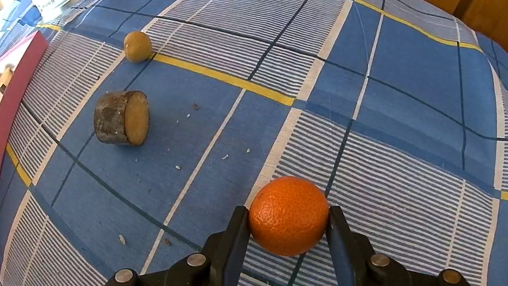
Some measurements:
[request] In a horizontally flipped, selfie-style version of this photo, is the small tan round fruit at (x=136, y=42) on the left or right?
[reply] right
[request] If this photo were mirrored by mistake, on which side of the small tan round fruit at (x=136, y=42) would the orange at (x=288, y=211) appear, right or left?
[reply] left
[request] After a pan to centre the cloth at (x=351, y=86) that goes twice as far as needed, on which side of centre does the cloth at (x=351, y=86) end up, right or left?
[reply] left
[request] With x growing to the right, is centre_x minus the cloth at (x=351, y=86)'s x less than zero?
[reply] yes
[request] Cropping in from just one edge, from which edge, bottom or top, would the small tan round fruit at (x=136, y=42) survive longer than the orange at (x=288, y=211)?
[reply] bottom
[request] With two side-by-side cameras at this spot, which would have the bigger pixel offset between views: the orange at (x=288, y=211) or the small tan round fruit at (x=136, y=42)?
[reply] the orange
